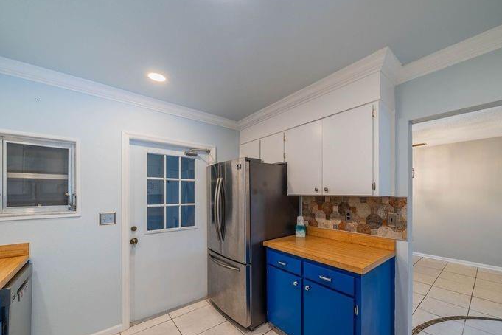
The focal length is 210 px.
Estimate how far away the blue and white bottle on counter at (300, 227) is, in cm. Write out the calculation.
Edge pixels: (300, 215), (300, 237)
Actual size ≈ 25.3 cm
Apparent size = 237 − 215 = 22 px
Distance from the camera = focal length × actual size ÷ apparent size = 210 × 25.3 ÷ 22 = 241.5 cm
